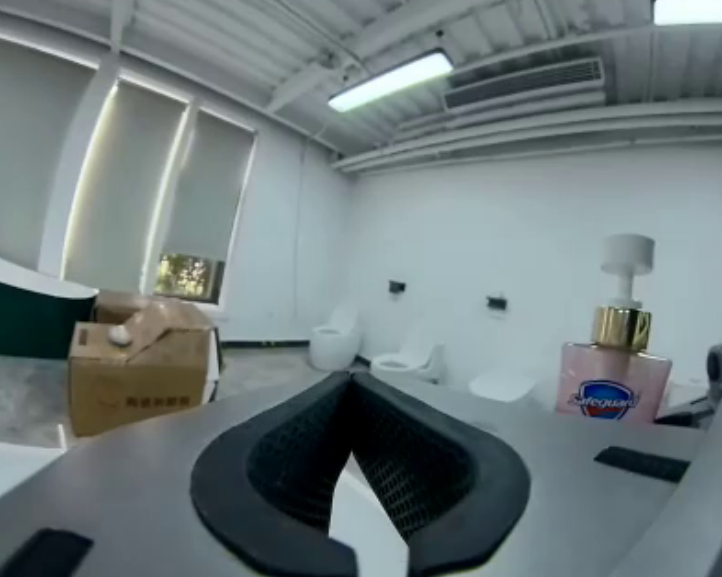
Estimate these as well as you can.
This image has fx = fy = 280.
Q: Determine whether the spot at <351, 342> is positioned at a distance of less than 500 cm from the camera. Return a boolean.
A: true
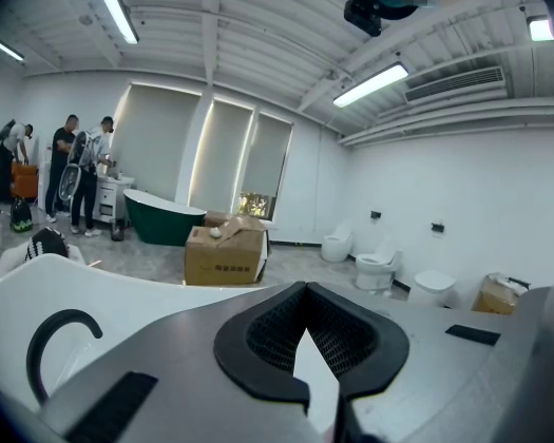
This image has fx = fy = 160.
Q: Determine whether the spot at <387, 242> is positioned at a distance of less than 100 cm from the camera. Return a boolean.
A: false
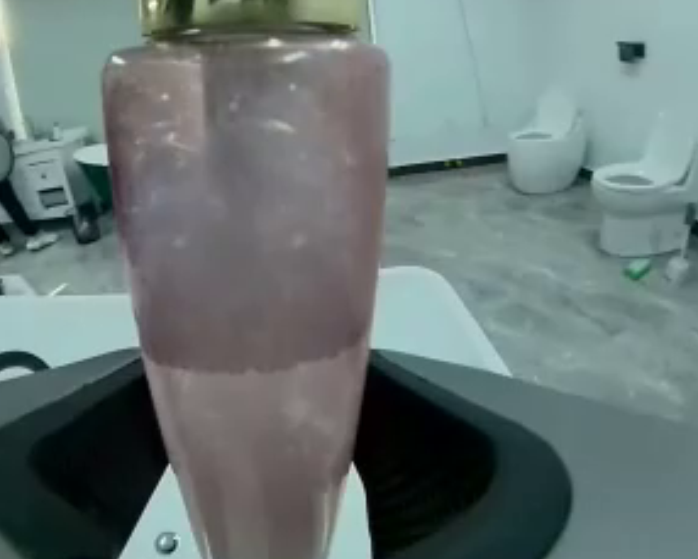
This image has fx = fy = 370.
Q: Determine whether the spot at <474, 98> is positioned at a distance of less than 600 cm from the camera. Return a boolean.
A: true
